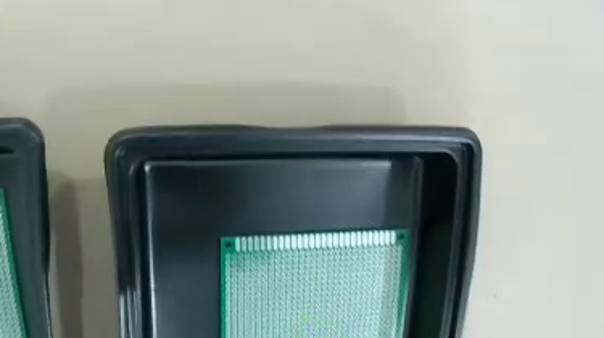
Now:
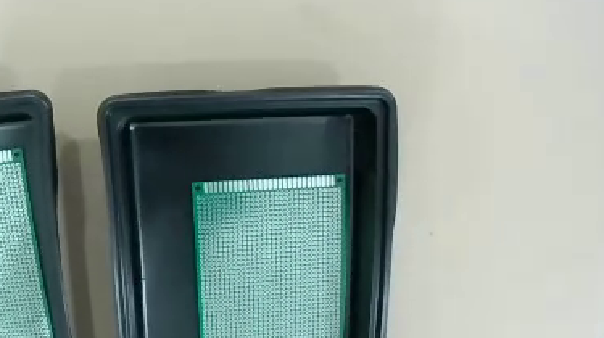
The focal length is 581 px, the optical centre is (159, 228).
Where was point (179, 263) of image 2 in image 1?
[200, 333]
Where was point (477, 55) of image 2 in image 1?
[557, 87]
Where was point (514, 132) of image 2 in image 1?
[589, 179]
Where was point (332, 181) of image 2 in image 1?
[392, 237]
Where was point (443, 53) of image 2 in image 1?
[522, 84]
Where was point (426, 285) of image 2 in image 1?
out of view
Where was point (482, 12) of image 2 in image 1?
[564, 36]
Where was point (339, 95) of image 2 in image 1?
[415, 135]
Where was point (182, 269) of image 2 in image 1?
out of view
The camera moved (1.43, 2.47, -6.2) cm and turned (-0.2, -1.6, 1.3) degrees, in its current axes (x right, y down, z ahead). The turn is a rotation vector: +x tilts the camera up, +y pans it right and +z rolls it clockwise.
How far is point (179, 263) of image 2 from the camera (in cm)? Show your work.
Same point in image 1: (200, 333)
Lens distortion: small
Without the rotation = (200, 333) rotated by (0.2, 1.6, -1.3) degrees = (219, 330)
Parallax in y = 330 - 263 = 67 px
Pixels from centre = 330 - 228 = 102 px
Depth = (focal length * move down - pixels from centre * move ahead) / parallax = (581 * 2.47 - 102 * (-6.2)) / 67 = (1435.07 - (-632.4)) / 67 = 2067.47 / 67 = 30.9 cm
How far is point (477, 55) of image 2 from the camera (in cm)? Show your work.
Same point in image 1: (557, 87)
Lens distortion: too large to triangulate
Estimated depth: about 27.6 cm
